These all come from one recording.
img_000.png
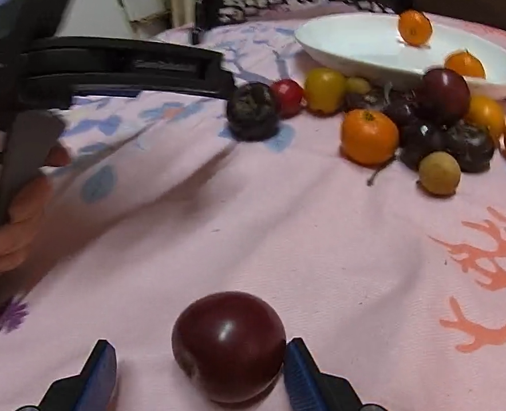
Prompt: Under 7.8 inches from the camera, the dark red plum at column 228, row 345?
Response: Yep.

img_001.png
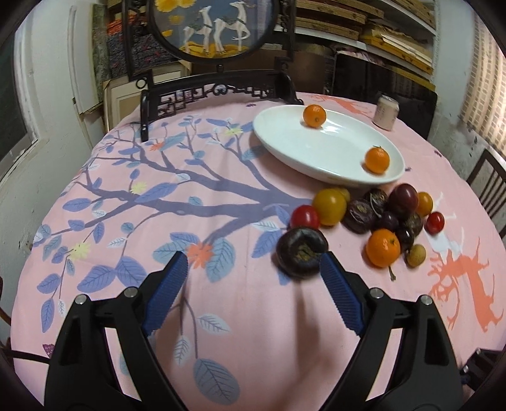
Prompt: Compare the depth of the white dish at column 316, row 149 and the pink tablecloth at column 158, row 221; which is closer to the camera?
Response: The pink tablecloth.

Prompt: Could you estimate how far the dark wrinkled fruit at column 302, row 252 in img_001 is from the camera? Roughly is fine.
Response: 6 inches.

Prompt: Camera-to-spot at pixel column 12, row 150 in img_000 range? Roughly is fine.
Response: 5 inches.

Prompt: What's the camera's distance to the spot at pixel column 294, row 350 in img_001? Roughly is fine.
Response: 4 inches.

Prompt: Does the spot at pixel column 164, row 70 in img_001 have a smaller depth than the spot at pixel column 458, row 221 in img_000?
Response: Nope.

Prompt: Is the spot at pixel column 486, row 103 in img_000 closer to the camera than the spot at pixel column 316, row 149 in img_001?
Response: Yep.

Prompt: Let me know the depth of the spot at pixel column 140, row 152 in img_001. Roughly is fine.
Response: 12 inches.

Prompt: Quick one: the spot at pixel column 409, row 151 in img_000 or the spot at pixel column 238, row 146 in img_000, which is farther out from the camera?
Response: The spot at pixel column 238, row 146 in img_000.

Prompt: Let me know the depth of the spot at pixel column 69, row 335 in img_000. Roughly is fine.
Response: 5 inches.

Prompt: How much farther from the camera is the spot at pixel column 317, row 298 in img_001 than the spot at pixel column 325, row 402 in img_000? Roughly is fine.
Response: 2 inches.

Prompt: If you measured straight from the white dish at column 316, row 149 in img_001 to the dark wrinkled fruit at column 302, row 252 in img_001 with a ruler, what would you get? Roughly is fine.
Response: 8 inches.

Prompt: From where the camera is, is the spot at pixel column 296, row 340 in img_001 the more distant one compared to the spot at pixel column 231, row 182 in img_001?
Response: Nope.

